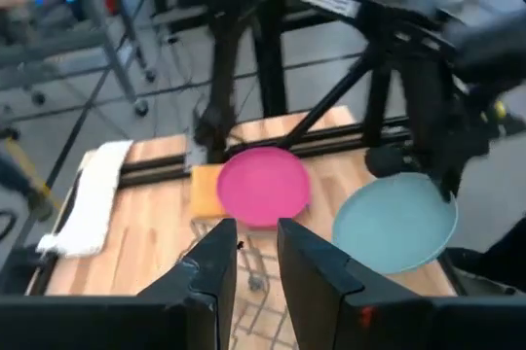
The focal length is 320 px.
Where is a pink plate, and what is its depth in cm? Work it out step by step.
Pixel: (263, 183)
Endpoints: (223, 205), (303, 167)
Span in the image = sqrt((303 - 223)^2 + (205 - 167)^2) = 89 px
Actual span: about 19.6 cm
Distance from the camera = focal length * actual span / span in the image = 320 * 19.6 / 89 = 70.5 cm
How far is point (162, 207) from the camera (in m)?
0.738
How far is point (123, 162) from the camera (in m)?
0.866
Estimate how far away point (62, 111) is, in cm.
316.9
